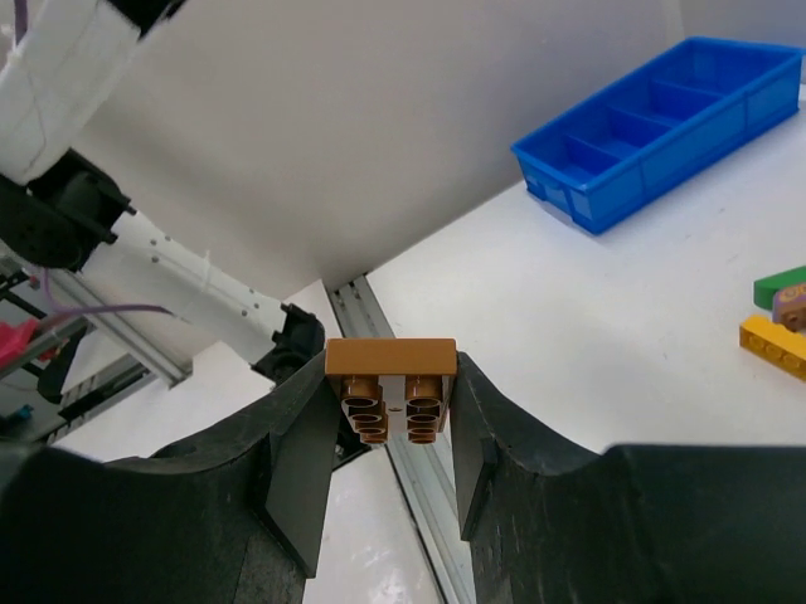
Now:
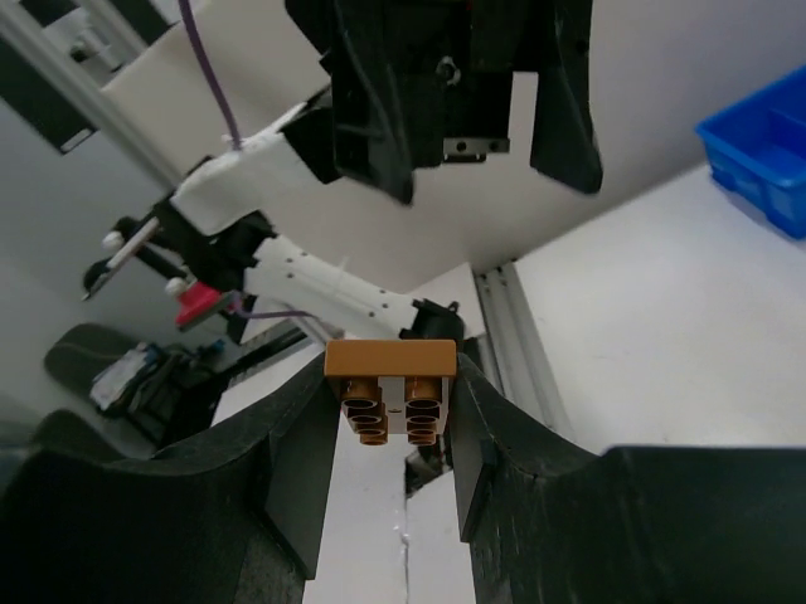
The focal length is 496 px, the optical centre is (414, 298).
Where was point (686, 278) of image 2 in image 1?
[518, 274]
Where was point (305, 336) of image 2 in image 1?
[147, 373]
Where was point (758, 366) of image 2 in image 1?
[581, 338]
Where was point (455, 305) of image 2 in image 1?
[311, 319]
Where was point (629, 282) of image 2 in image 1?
[471, 282]
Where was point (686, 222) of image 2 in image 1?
[513, 228]
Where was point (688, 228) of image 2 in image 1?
[514, 233]
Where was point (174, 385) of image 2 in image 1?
out of view
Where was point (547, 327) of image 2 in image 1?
[402, 331]
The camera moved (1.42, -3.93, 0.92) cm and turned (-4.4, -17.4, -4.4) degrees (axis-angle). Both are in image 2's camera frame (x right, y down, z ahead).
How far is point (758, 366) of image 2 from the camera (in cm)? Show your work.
Match in image 1: (581, 338)
Lens distortion: small
Without the rotation = (581, 338) rotated by (4.4, 17.4, 4.4) degrees = (770, 324)
Parallax in y = 324 − 366 = -42 px
Pixels from centre = 324 − 298 = 26 px
Depth = (focal length × move down − pixels from centre × move ahead) ÷ parallax = (496 × (-3.93) − 26 × 0.92) ÷ (-42) = (-1949.28 − 23.92) ÷ (-42) = -1973.2 ÷ (-42) = 47.0 cm
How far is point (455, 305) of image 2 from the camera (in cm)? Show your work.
Match in image 1: (311, 319)
Lens distortion: small
Without the rotation = (311, 319) rotated by (4.4, 17.4, 4.4) degrees = (463, 279)
Parallax in y = 279 − 305 = -26 px
Pixels from centre = 279 − 298 = -19 px
Depth = (focal length × move down − pixels from centre × move ahead) ÷ parallax = (496 × (-3.93) − (-19) × 0.92) ÷ (-26) = (-1949.28 − (-17.48)) ÷ (-26) = -1931.8 ÷ (-26) = 74.3 cm
